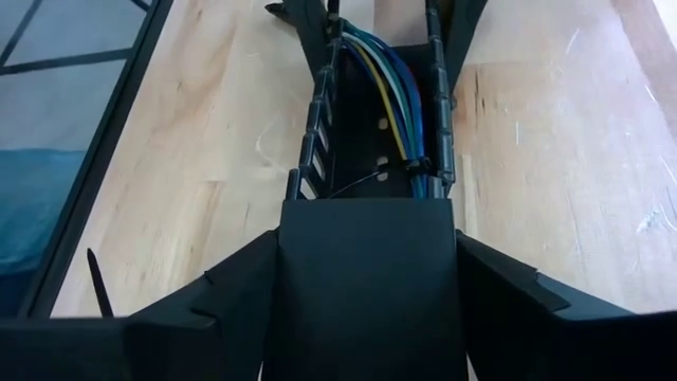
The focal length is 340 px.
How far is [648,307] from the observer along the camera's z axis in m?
0.11

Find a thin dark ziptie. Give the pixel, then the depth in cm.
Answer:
[416, 167], 11.7 cm

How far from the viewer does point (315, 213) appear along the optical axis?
0.09 metres

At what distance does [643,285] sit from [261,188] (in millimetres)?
146

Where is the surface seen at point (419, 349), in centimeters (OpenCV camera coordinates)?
(1.9, 3.7, 7.9)

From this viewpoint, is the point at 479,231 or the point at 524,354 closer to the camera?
the point at 524,354

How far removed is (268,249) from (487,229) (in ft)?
0.28

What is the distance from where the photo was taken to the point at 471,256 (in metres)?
0.09

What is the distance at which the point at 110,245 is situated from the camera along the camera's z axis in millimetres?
159

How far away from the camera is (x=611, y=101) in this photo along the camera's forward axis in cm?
14.1

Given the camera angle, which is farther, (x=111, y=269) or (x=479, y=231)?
(x=111, y=269)

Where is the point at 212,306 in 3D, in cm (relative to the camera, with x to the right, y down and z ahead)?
(-2.3, 2.0, 6.1)

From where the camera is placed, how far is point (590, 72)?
0.485ft

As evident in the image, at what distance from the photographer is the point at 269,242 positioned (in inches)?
3.62

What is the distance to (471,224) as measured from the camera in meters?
0.13

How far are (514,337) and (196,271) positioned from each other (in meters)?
0.12

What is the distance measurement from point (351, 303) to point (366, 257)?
1.2 centimetres

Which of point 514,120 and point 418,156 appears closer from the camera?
point 418,156
